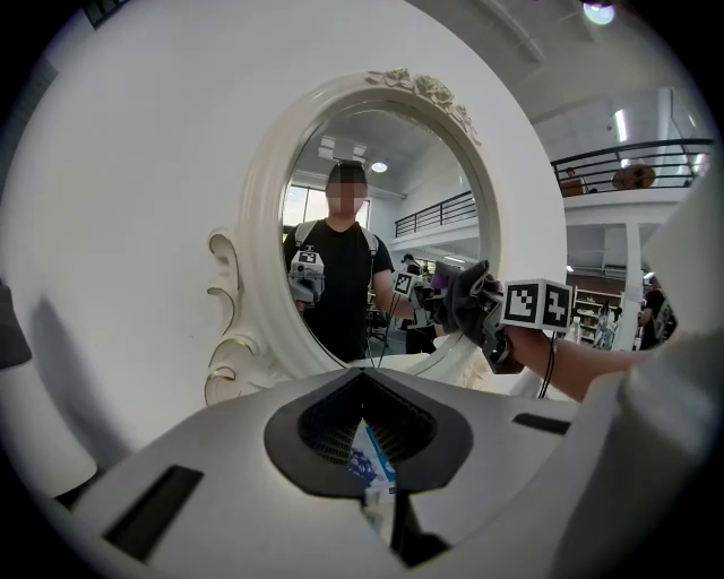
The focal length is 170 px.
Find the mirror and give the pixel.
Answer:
[363,225]

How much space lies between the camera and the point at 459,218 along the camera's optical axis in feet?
14.45

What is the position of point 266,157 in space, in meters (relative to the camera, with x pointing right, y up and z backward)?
(-0.118, 0.160, -0.165)

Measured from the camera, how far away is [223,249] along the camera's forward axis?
6.55 inches

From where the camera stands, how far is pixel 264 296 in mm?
184

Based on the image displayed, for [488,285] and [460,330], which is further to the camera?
[460,330]

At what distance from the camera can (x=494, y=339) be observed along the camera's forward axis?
231 millimetres

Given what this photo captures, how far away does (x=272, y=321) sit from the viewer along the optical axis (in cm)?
19.0

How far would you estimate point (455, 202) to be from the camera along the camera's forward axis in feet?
14.80

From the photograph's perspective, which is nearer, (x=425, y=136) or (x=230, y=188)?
(x=230, y=188)

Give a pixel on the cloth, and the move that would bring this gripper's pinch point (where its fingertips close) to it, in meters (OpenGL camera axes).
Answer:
(464,297), offset (0.199, 0.031, -0.205)

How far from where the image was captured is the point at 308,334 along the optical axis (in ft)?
0.71

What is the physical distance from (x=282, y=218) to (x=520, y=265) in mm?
590

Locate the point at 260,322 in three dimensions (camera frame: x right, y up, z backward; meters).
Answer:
(-0.123, -0.043, -0.188)

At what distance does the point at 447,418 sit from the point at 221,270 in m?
0.27

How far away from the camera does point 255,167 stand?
16.3 cm

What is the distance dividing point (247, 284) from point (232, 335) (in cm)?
7.0

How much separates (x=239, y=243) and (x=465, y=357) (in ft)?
1.56

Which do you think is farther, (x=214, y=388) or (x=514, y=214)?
(x=514, y=214)
